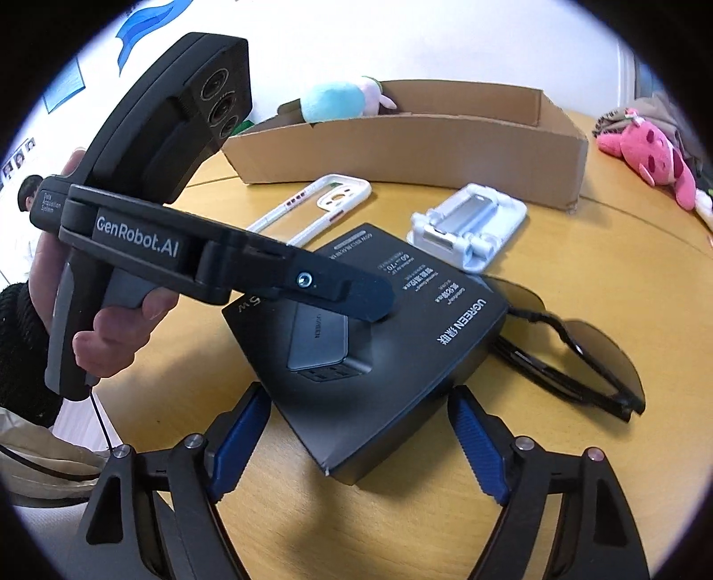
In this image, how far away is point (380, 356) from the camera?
107 mm

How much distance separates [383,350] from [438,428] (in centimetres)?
5.4

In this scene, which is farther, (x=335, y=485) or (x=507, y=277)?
(x=507, y=277)

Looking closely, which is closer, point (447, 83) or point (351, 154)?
point (351, 154)

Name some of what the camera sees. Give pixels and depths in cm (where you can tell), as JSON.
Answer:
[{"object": "pink plush", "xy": [646, 156]}, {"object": "white phone case", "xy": [321, 205], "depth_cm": 27.4}, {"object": "teal plush", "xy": [339, 101], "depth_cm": 35.6}, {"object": "white folding phone stand", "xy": [468, 228], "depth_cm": 18.0}]

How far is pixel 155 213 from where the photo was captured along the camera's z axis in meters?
0.054

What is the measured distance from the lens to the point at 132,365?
19.2 cm

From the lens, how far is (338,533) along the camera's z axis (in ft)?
0.321

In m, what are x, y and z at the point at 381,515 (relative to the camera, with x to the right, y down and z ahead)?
(0.010, 0.096, 0.101)

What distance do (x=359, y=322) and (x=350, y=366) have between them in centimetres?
2.1

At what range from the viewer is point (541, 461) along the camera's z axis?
5.8cm

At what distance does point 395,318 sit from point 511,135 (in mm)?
205

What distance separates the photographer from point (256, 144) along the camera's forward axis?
0.965ft

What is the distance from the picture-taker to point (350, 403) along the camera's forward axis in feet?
0.317

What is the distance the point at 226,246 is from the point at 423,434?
0.387 ft

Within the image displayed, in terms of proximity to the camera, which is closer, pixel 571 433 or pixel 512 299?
pixel 571 433

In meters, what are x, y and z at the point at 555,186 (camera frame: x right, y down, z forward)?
(0.192, -0.119, 0.196)

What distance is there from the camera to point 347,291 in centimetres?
10.1
